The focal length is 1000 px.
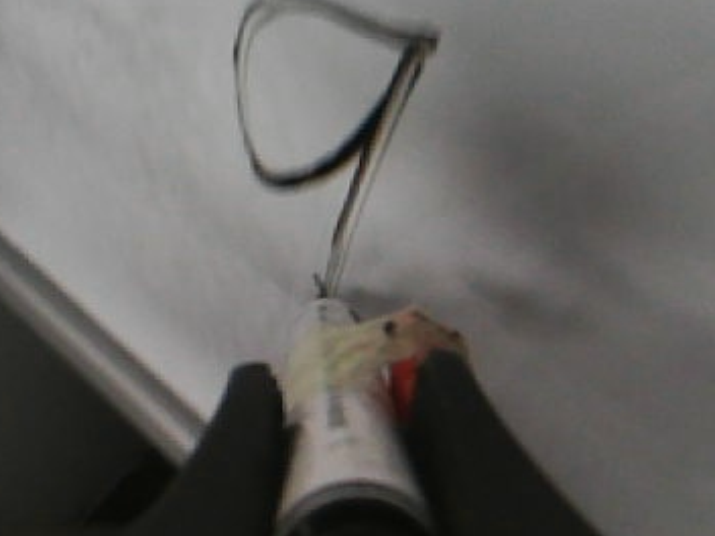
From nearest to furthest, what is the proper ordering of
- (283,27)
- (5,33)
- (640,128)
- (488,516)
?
(488,516) < (640,128) < (283,27) < (5,33)

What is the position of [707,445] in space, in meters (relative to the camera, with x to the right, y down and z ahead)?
(0.055, 0.027, 0.164)

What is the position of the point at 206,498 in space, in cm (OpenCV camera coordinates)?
(-1.3, 1.9, 8.5)

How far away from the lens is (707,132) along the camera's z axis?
14.3 cm

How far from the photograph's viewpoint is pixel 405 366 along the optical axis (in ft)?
0.36

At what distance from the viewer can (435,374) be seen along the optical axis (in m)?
0.10

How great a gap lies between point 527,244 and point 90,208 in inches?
4.88

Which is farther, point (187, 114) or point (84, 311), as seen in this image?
point (84, 311)

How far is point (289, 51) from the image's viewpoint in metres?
0.19

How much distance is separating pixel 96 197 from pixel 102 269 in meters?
0.02

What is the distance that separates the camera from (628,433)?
6.78 inches

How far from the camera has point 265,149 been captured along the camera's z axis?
7.96 inches

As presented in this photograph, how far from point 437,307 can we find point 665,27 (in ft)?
0.23

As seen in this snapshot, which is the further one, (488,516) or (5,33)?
(5,33)

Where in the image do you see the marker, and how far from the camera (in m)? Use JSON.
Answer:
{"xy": [332, 439], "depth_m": 0.093}

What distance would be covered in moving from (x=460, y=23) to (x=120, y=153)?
0.10 m

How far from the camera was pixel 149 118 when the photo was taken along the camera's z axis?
22.0cm

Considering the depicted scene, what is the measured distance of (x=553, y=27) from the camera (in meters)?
0.15
